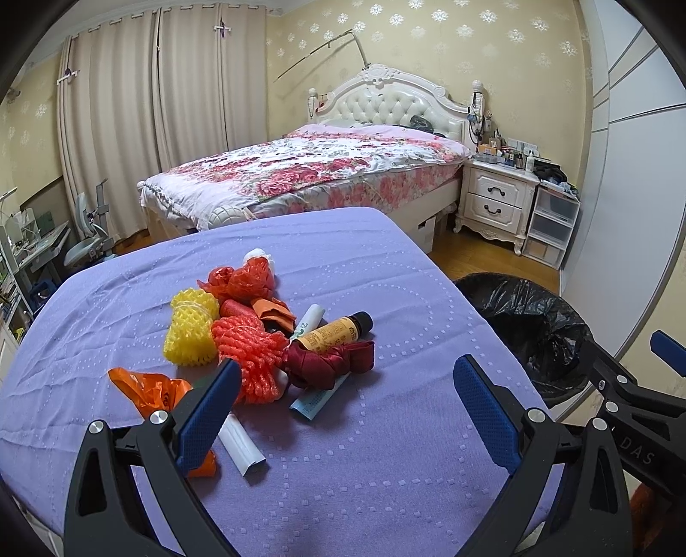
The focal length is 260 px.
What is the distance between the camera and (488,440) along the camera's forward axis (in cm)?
7.3

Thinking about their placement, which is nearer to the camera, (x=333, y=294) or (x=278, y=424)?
(x=278, y=424)

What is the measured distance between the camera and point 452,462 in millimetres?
134

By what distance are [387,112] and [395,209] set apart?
1.53 metres

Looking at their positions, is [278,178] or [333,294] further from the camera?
[278,178]

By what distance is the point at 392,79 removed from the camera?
1774mm

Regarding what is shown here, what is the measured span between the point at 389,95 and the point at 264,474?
2583 millimetres

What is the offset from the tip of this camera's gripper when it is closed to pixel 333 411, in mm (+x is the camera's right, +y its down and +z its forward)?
(-9, 53, 43)

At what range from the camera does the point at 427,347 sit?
8.48 inches

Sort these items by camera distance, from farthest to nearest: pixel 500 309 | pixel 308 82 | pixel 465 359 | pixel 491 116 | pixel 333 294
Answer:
1. pixel 308 82
2. pixel 491 116
3. pixel 500 309
4. pixel 333 294
5. pixel 465 359

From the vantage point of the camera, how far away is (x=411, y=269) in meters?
0.31

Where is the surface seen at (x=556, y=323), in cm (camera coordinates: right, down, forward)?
(36.6, 6.2, 34.8)

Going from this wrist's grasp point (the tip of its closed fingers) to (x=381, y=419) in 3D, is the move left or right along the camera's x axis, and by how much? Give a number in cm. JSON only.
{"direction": "right", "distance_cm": 2.5}

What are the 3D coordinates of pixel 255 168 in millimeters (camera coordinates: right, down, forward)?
(-365, -481, 933)

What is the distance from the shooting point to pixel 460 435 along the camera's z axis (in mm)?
150

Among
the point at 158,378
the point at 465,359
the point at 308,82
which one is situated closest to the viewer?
the point at 465,359

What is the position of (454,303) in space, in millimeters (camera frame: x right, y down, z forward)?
(111, 16, 256)

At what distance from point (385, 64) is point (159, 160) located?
7.909 ft

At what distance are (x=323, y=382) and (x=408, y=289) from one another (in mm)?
156

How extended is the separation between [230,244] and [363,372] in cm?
31.4

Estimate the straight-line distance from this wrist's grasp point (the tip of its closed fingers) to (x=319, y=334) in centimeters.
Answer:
7.2

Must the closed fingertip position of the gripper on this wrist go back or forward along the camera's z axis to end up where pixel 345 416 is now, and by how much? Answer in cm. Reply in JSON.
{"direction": "forward", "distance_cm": 4.0}

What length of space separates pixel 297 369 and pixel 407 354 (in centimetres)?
9.9

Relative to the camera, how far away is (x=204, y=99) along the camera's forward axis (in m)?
1.97

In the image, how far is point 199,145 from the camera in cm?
221.9

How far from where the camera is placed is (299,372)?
154mm

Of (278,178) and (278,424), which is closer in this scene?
(278,424)
